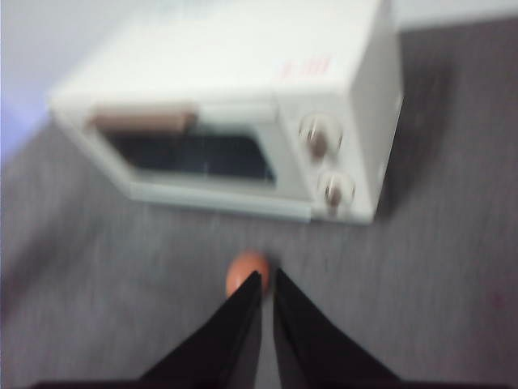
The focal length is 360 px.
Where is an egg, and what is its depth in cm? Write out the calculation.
Pixel: (242, 270)
Edge pixels: (227, 274), (270, 271)
Apparent span = √((270 − 227)² + (274 − 271)²) = 43 px
Physical span ≈ 4.6 cm
Depth = focal length × physical span ÷ apparent span = 360 × 4.6 ÷ 43 = 38.5 cm
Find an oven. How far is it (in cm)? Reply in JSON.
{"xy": [242, 121], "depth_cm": 33.5}
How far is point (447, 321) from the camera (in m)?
0.329
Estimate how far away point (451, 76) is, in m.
0.527
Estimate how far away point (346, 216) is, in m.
0.398
